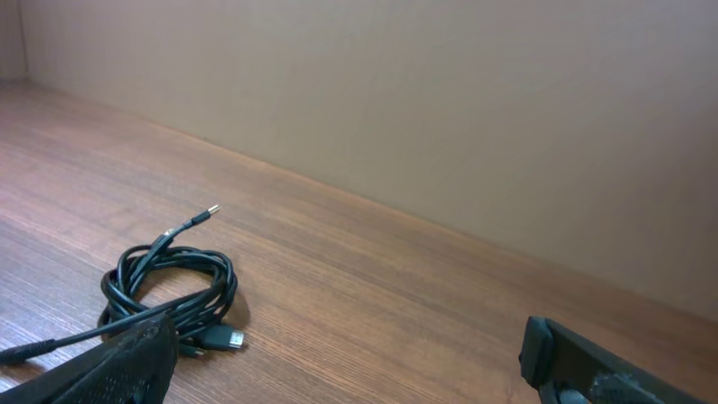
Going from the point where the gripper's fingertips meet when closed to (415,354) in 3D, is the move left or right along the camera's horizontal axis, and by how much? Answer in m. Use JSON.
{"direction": "right", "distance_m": 0.058}

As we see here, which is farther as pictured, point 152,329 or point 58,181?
point 58,181

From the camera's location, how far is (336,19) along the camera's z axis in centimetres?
58.1

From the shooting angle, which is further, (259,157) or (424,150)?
(259,157)

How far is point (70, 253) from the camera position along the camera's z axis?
366 mm

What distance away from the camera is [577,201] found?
0.55m

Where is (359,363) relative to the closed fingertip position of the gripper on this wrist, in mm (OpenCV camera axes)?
(4, 110, 231)

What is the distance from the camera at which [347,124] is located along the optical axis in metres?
0.63

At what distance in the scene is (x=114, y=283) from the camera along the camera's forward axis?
313 millimetres

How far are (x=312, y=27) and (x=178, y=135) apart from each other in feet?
1.15

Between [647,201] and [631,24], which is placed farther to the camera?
[647,201]

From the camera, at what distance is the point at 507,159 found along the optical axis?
56.4 cm

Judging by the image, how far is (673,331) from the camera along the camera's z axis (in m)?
0.48

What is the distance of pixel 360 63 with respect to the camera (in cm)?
59.1

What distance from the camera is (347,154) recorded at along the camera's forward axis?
65.0 cm

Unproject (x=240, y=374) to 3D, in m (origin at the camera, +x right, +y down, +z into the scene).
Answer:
(-0.092, 0.138, 0.289)

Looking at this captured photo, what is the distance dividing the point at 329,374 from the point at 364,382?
0.03m

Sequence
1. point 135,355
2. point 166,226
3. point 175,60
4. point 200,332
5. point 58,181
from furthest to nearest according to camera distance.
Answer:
point 175,60, point 58,181, point 166,226, point 200,332, point 135,355

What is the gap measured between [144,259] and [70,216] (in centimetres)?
15.0

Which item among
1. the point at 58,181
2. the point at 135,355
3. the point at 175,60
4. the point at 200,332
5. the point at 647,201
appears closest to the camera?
the point at 135,355

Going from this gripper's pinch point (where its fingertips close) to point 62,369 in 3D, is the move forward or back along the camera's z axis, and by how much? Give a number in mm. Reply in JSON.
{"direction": "back", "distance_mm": 31}

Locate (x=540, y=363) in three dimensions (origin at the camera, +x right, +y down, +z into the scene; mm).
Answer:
(45, 39, 87)

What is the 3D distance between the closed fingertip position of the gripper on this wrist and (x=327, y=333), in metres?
0.27

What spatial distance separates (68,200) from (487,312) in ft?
1.74

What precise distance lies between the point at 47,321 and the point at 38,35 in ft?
2.72

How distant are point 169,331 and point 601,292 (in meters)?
0.62

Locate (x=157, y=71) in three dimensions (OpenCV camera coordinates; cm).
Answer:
(-39.9, -26.2, 72.9)
